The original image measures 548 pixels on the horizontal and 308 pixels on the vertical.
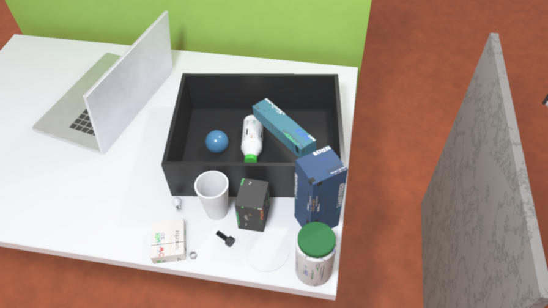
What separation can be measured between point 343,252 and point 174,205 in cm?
86.7

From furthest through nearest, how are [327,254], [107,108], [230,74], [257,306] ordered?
[257,306] → [230,74] → [107,108] → [327,254]

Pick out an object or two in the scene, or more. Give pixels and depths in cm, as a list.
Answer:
- jar [315, 253]: 84.2 cm
- laptop [111, 93]: 109.5 cm
- box [319, 187]: 87.4 cm

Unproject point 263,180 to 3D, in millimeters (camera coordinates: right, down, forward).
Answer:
(-24, 60, 1037)

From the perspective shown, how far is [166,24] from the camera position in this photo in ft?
4.000

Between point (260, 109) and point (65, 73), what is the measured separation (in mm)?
654

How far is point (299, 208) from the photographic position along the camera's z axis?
993mm

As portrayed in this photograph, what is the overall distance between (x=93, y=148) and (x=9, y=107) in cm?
32.7

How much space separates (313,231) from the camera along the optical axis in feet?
2.856

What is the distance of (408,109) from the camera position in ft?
7.210

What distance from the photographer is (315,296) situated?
0.956 metres

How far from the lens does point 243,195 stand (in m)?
0.975

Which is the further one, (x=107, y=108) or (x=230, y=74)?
(x=230, y=74)

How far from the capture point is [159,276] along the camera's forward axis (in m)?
1.689

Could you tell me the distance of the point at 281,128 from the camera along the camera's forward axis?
1084 mm

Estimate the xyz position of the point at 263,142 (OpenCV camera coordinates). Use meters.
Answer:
(-0.026, -0.031, 1.193)

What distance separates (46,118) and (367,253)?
1.174 metres

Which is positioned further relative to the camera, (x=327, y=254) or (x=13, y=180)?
(x=13, y=180)
